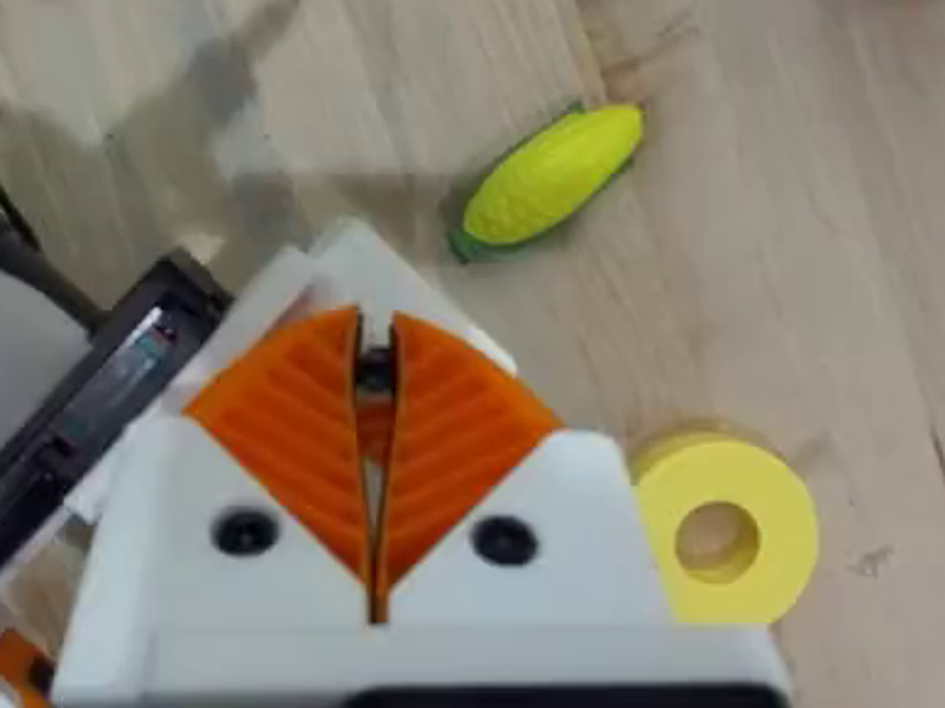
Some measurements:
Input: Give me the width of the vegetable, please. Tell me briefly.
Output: In reality, the vegetable is 3.4 centimetres wide.
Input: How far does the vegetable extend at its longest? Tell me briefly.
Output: The length of the vegetable is about 9.2 centimetres.
